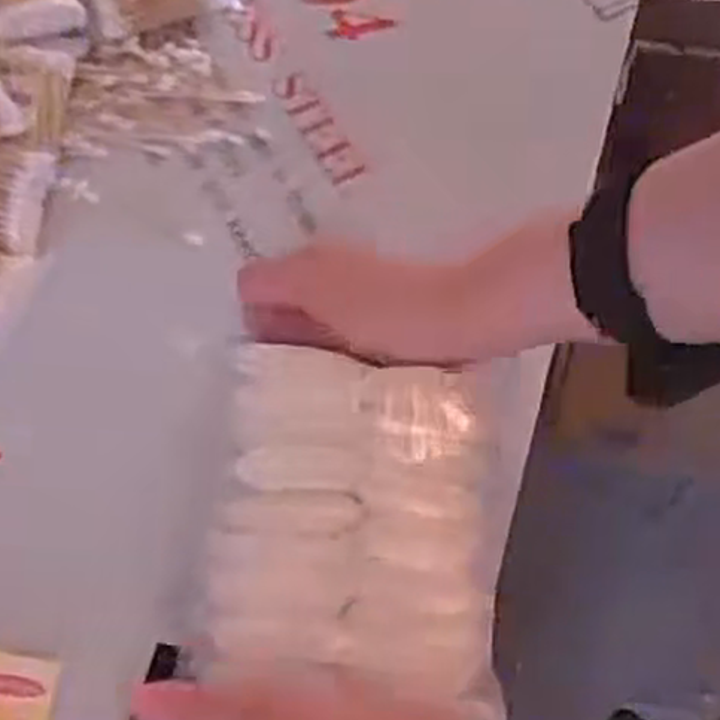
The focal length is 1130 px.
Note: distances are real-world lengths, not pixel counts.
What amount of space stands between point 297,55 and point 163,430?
0.845 ft

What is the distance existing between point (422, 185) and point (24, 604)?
31.2 cm

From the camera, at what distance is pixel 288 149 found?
670 mm

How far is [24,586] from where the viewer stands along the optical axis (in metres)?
0.535

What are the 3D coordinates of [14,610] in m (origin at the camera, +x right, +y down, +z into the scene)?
(-0.159, 0.116, 0.529)

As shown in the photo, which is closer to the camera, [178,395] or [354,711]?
[354,711]

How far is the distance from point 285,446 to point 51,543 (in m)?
0.137

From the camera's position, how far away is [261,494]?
1.575ft

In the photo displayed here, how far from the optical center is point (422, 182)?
0.658 m

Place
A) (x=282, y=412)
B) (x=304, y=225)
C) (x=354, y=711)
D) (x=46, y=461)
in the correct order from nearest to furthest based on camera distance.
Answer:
(x=354, y=711) < (x=282, y=412) < (x=46, y=461) < (x=304, y=225)

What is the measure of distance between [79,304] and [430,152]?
0.704 feet

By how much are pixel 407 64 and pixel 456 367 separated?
0.268m

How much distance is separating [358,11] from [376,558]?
392 millimetres

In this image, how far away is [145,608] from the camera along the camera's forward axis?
0.531m

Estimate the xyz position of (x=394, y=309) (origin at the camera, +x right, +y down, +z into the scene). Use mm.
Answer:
(16, -23, 530)

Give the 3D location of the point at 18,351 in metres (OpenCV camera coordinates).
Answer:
(-0.174, -0.003, 0.601)

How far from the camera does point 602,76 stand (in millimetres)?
693

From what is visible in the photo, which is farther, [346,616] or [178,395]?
[178,395]

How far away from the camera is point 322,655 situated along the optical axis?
0.441 m

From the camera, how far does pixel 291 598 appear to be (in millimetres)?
457

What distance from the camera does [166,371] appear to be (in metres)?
0.583

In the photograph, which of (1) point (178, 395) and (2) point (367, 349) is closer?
(2) point (367, 349)

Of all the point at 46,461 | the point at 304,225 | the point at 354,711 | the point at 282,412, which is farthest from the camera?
the point at 304,225
